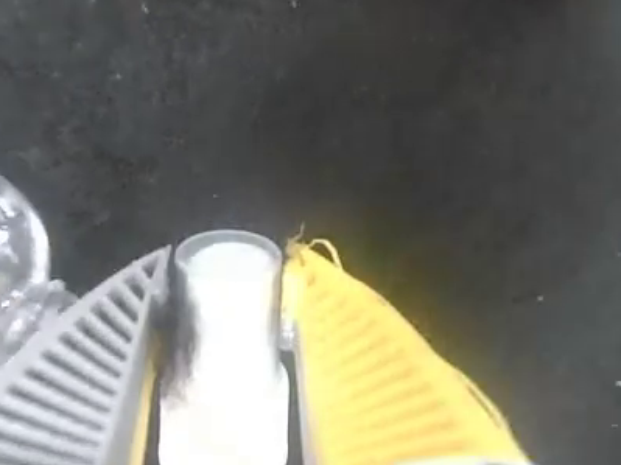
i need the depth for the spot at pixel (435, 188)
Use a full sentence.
Relative to the camera, the spot at pixel (435, 188) sits at a depth of 17.9 cm.
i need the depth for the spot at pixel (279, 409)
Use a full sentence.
Relative to the camera, the spot at pixel (279, 409) sits at a depth of 12.9 cm.
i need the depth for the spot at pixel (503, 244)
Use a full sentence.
Relative to the camera, the spot at pixel (503, 244) sits at a depth of 19.1 cm.
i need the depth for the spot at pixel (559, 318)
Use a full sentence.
Relative to the camera, the spot at pixel (559, 318) sits at a depth of 20.5 cm.
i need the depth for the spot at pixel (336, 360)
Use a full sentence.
Relative to the camera, the spot at pixel (336, 360) sits at a depth of 10.6 cm.
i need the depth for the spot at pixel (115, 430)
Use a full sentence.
Relative to the camera, the spot at pixel (115, 430) sits at a depth of 9.2 cm.
